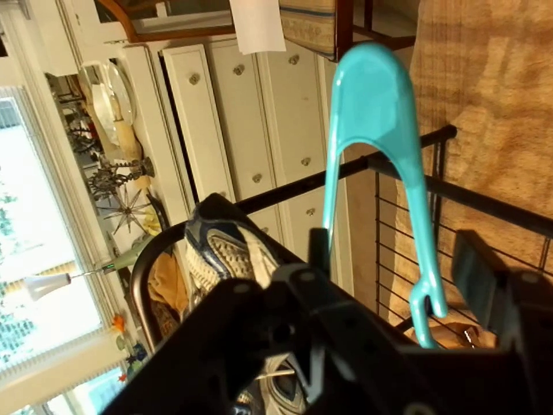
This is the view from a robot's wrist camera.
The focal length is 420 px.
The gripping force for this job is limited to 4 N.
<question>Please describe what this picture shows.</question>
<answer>A black gripper is in front of a turquoise, U-shaped plastic object and a black metal rack holding shoes, in a room with a wooden floor, white drawers and a bright window.</answer>
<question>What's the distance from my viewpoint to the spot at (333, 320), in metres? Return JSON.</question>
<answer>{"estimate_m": 0.10}</answer>
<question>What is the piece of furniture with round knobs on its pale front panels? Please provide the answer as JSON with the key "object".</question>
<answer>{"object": "chest of drawers"}</answer>
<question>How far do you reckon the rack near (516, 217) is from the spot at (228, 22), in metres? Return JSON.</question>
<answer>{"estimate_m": 1.44}</answer>
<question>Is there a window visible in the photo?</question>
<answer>Yes, there is.</answer>
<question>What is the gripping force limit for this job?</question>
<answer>The gripping force limit is 4 N.</answer>
